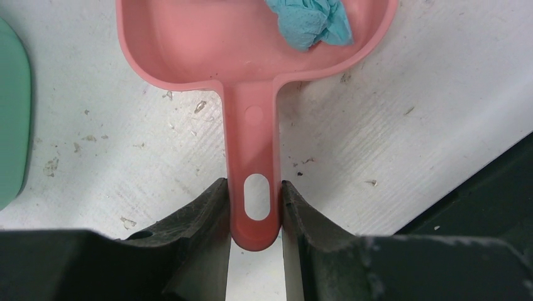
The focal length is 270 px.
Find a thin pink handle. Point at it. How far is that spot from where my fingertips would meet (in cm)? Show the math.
Where the fingertips would meet: at (255, 184), depth ≈ 14.9 cm
Thin pink handle: at (249, 97), depth ≈ 13.2 cm
Forward = object depth - fingertip depth = 13.2 - 14.9 = -1.7 cm
Right of the fingertips ≈ -0.3 cm
Down from the fingertips ≈ -4.4 cm
Distance = √(forward² + right² + down²) = √((-1.7)² + (-0.3)² + (-4.4)²) = 4.7 cm
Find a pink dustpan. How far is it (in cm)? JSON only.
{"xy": [200, 44], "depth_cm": 16.5}
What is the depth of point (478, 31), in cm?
14.3
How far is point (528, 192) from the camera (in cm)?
16.1
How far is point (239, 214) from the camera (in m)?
0.093
